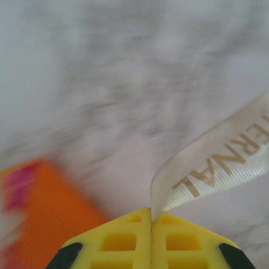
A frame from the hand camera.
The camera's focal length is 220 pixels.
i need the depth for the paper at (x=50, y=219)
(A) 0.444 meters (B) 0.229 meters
(B)
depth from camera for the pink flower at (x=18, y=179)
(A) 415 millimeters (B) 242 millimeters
(B)
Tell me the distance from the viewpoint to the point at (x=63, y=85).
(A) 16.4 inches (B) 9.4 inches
(B)
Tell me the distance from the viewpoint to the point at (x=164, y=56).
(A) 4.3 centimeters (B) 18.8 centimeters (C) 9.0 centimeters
(B)
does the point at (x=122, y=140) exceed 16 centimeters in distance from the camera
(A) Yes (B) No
(A)
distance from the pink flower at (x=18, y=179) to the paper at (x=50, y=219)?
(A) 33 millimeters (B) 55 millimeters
(B)
